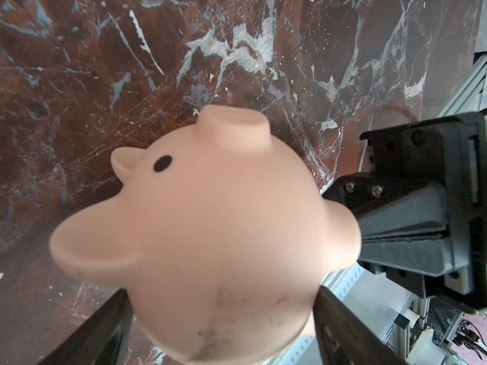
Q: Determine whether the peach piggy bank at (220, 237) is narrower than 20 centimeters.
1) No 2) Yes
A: 2
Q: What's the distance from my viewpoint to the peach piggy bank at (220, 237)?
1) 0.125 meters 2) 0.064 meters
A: 2
